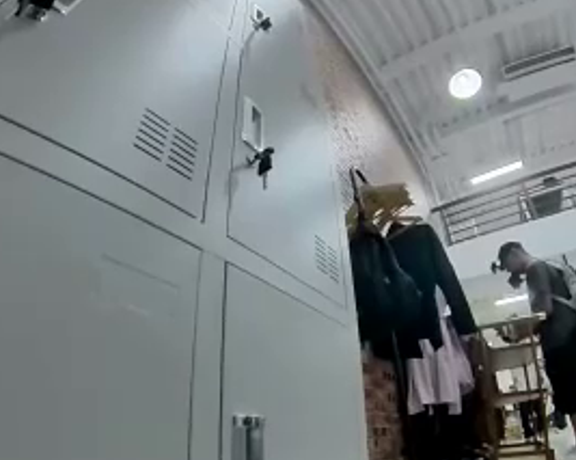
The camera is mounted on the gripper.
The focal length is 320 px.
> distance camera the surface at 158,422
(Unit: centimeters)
approx. 18.9 cm
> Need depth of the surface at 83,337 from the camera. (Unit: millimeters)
approx. 181 mm
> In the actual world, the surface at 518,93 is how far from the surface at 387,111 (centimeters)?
approx. 168.1 cm
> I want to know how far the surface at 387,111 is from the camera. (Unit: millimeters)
approx. 4257 mm
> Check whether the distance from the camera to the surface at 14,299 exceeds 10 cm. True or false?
true
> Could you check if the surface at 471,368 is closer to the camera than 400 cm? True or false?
true
